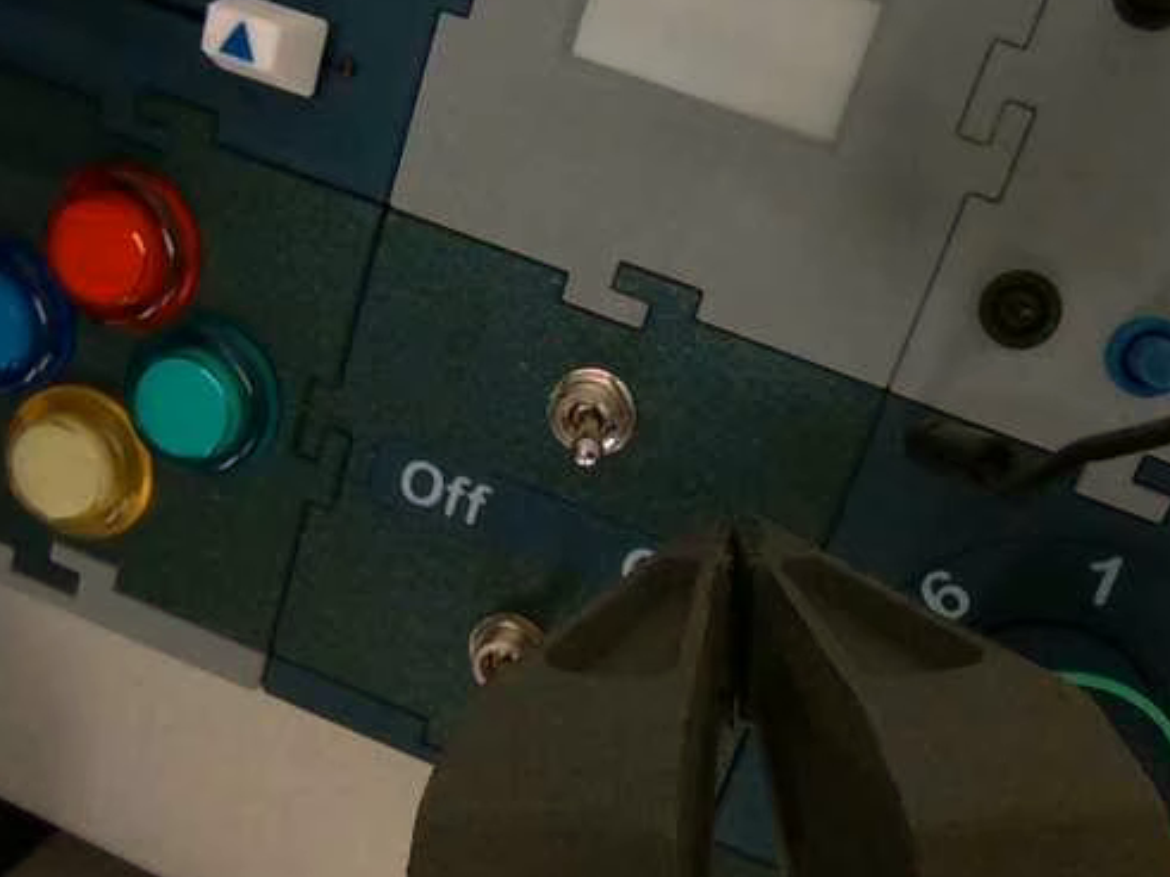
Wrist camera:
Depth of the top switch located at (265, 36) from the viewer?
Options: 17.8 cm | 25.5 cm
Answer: 17.8 cm
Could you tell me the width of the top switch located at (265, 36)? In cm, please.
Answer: 1.4 cm.
